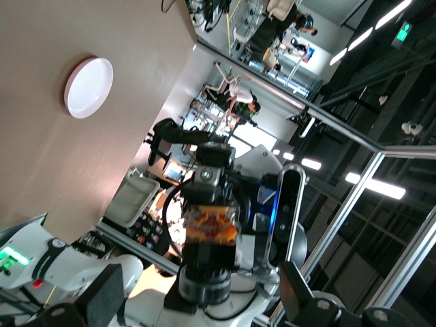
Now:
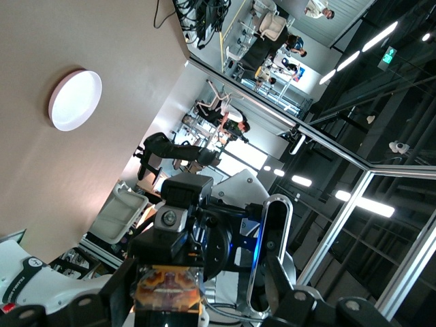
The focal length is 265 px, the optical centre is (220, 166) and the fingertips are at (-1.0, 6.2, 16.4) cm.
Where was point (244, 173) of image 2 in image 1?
[260, 147]
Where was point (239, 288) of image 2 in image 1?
[255, 254]
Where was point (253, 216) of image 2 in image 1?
[270, 185]
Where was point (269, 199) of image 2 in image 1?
[284, 168]
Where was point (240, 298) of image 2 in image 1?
[256, 263]
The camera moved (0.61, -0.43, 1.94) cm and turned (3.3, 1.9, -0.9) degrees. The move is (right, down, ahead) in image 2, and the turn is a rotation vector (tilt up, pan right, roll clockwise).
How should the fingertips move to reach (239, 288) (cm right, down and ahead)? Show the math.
Same point in image 1: (255, 254)
Lens distortion: small, but there's too little parallax to triangulate reliably
Depth ~ 22.9 cm
Right of the camera = (x - centre x) * depth / focal length = (239 - 220) * 22.9 / 265 = 1.6 cm
Down from the camera = (y - centre y) * depth / focal length = (288 - 166) * 22.9 / 265 = 10.5 cm
Offset = (right, down, depth) - fingertips = (1.6, 10.5, 22.9) - (-1.0, 6.2, 16.4) = (2.6, 4.3, 6.5) cm
Between the fingers? no
